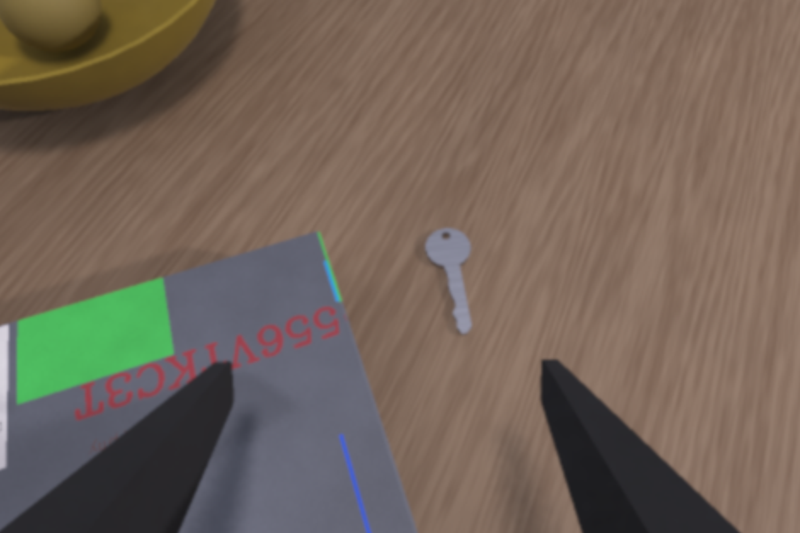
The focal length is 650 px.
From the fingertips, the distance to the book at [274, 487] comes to 2.4 inches.
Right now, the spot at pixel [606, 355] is 4.9 inches from the gripper tips.
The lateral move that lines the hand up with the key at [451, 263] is 1.0 inches to the right.
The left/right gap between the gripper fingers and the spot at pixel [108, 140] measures 6.0 inches to the left.
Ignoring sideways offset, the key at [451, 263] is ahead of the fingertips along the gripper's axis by 4.4 inches.
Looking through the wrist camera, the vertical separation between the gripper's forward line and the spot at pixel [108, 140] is 1.8 inches up.
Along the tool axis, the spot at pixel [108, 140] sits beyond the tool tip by 6.9 inches.
